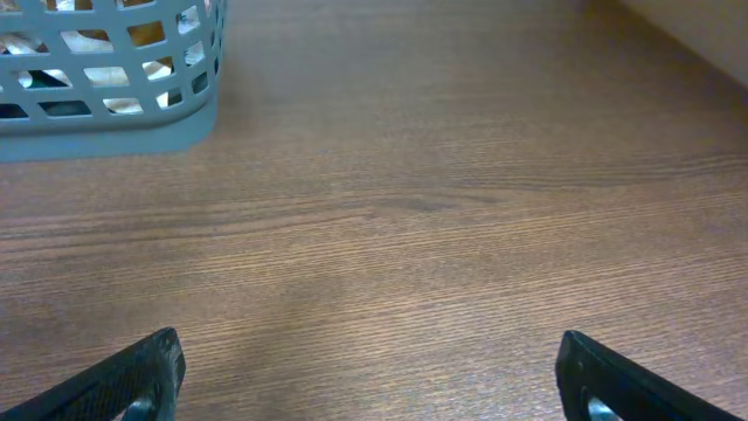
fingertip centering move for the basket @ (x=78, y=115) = Left by 19.6 centimeters; up by 2.5 centimeters.
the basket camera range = 25.1 centimeters.
